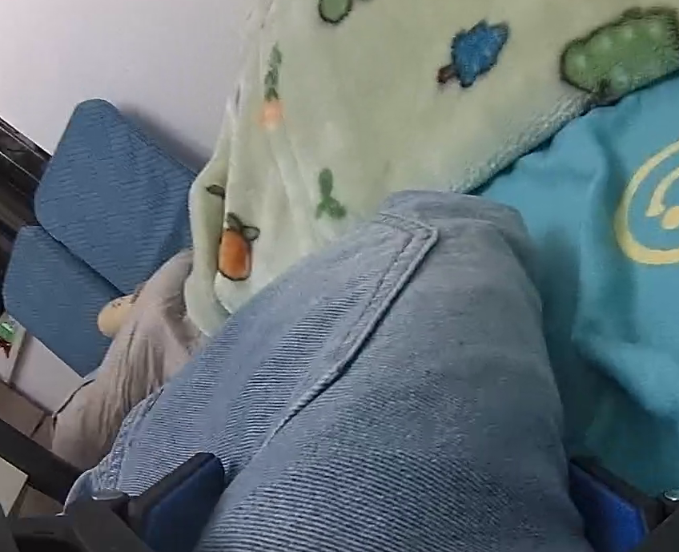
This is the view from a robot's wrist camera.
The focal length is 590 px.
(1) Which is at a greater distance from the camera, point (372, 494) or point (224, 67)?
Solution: point (224, 67)
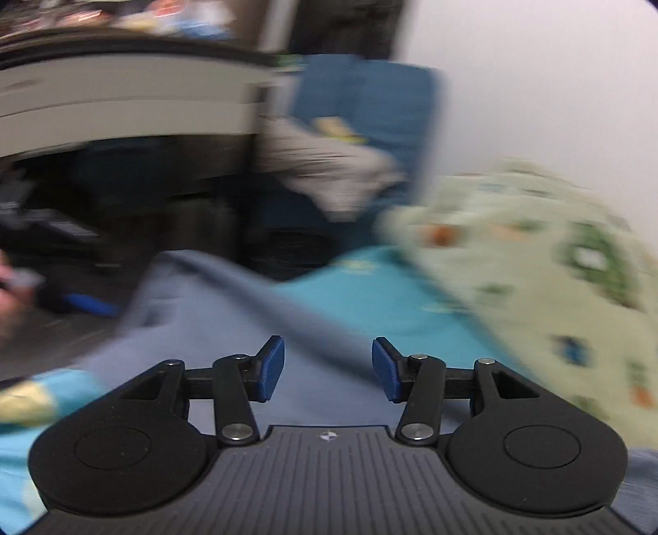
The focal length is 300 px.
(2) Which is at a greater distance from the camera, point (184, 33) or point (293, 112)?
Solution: point (293, 112)
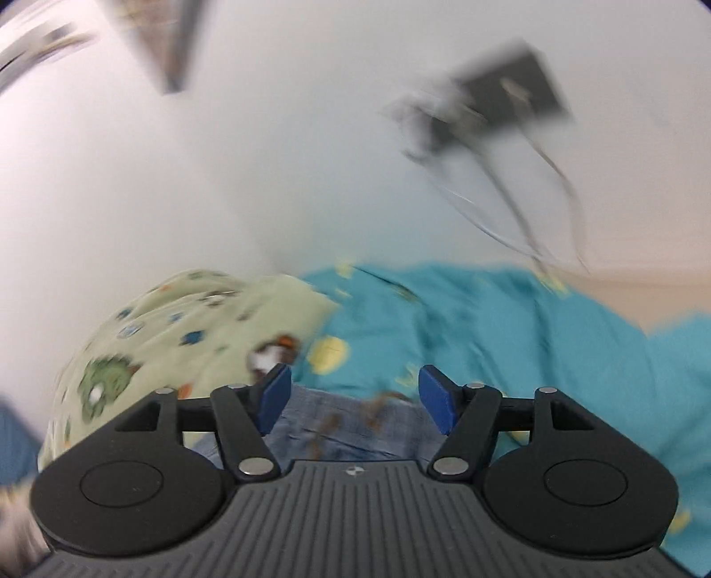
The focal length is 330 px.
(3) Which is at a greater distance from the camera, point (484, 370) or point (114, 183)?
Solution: point (114, 183)
